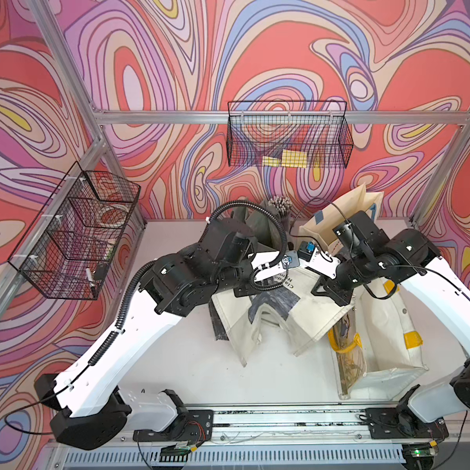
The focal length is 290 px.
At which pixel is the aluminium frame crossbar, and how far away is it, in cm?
(232, 118), 89.6 cm
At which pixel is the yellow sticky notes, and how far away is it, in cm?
(291, 158), 93.7 cm
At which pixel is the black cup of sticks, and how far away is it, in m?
(281, 205), 1.019 m
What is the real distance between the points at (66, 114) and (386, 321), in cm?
106.0
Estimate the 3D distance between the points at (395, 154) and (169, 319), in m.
0.989
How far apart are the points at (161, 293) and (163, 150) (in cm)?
78.2
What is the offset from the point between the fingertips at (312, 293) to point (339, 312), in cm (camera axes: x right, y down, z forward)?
5.8, 4.0, -2.2
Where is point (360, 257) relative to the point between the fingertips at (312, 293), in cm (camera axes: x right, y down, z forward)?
6.9, -9.0, -13.3
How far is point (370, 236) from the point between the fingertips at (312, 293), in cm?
22.4
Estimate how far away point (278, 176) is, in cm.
111.8
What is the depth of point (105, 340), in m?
0.378
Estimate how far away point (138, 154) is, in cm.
102.8
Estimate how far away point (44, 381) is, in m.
0.393
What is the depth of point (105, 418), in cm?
41.2
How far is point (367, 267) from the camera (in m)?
0.490
